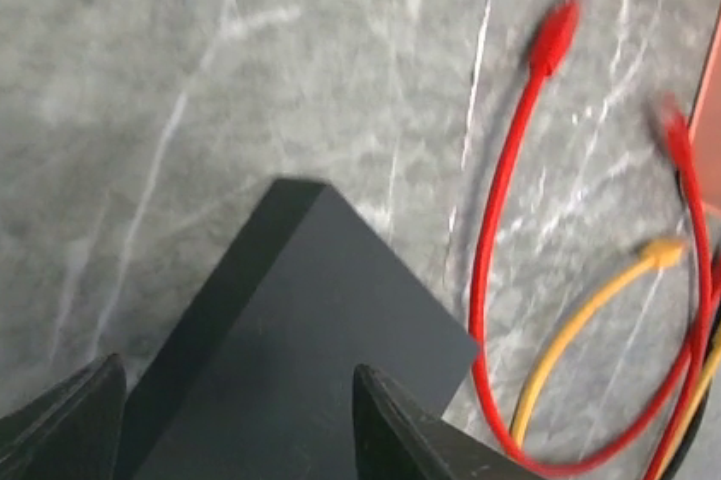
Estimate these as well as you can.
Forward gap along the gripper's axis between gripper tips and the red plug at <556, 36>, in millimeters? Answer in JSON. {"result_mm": 160}
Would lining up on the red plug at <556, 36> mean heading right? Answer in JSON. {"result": true}
